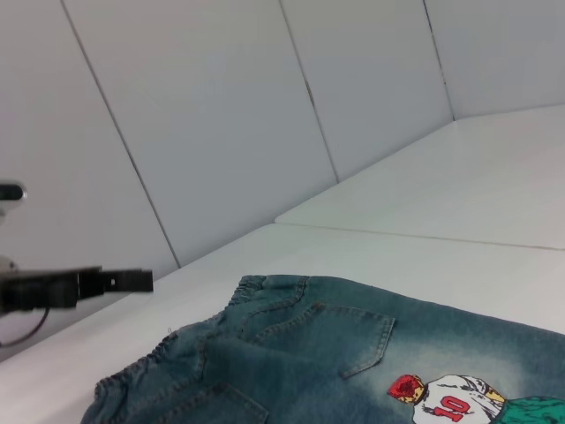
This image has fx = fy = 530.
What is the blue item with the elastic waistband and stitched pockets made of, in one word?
Denim
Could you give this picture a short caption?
A blue garment with a printed sports player lies on a white surface beside a white panelled wall.
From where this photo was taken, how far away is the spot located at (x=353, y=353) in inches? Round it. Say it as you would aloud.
Nineteen inches
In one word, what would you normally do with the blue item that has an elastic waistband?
Wear
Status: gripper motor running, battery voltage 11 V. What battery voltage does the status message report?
The status message reports a battery voltage of 11 V.
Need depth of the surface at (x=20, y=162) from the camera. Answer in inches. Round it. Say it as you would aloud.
Thirty-three inches
